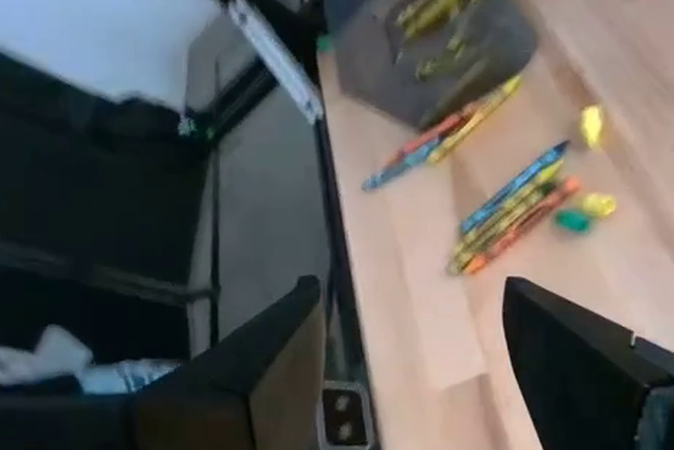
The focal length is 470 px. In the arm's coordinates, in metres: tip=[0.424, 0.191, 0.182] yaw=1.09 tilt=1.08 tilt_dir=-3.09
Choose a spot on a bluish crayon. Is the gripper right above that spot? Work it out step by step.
Bluish crayon: pixel (552, 154)
Where the gripper would land: (660, 390)
Offset right in the picture ≈ -0.024 m
Offset up in the picture ≈ 0.149 m
Picture right, in the arm's axes = (cos(yaw), sin(yaw)) = (cos(1.09), sin(1.09)) = (0.462, 0.887)
Picture up, in the arm's axes = (-sin(yaw), cos(yaw)) = (-0.887, 0.462)
Move = offset right × picture right + offset up × picture up = -0.024 × (0.462, 0.887) + 0.149 × (-0.887, 0.462) = (-0.143, 0.048) m
Goal = tip + move = (0.424, 0.191) + (-0.143, 0.048) = (0.281, 0.239) m
Distance to move = √((-0.143)² + 0.048²) = 0.151 m
Lined up (within 0.02 m)? 0.151 ≥ 0.02, so no
